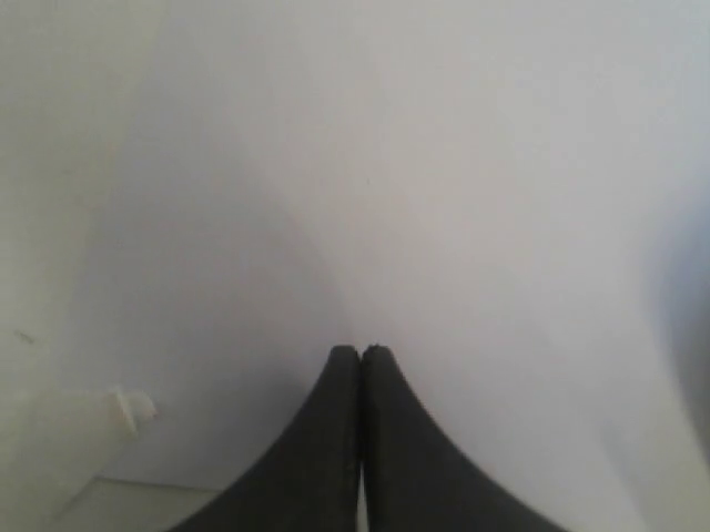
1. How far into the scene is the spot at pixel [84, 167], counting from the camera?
11.9 centimetres
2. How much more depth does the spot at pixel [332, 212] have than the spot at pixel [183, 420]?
2.7 centimetres
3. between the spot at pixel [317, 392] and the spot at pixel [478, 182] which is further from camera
the spot at pixel [478, 182]
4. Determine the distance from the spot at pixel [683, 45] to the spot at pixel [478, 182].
13.6 centimetres
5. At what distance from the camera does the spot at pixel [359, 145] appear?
15.1 centimetres
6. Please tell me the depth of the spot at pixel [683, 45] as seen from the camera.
23.1 centimetres
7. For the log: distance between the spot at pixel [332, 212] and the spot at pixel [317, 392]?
6.0 centimetres
